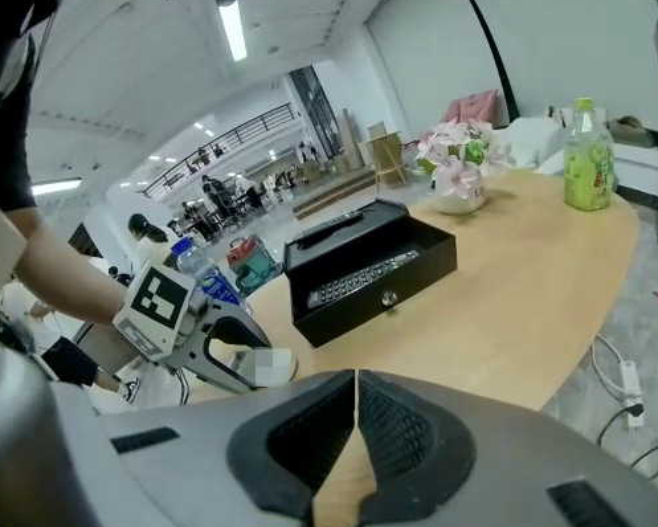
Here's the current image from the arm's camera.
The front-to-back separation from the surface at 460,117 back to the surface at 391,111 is 0.98 m.
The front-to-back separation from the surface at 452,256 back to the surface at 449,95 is 1.42 m.
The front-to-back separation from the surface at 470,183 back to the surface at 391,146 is 2.04 m.
